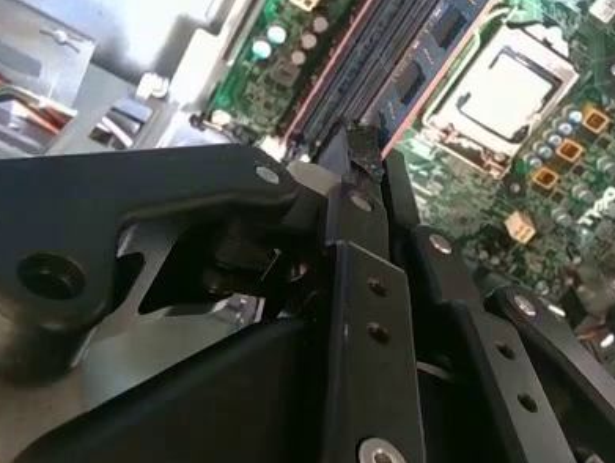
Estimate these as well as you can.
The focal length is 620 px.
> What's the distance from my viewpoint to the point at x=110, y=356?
82 mm
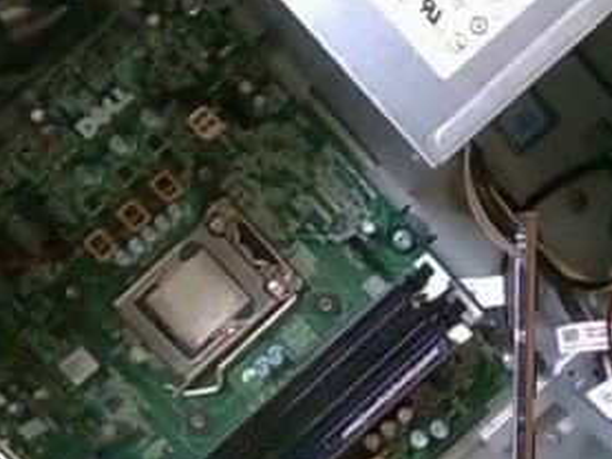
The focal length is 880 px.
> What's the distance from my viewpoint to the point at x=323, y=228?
383 mm
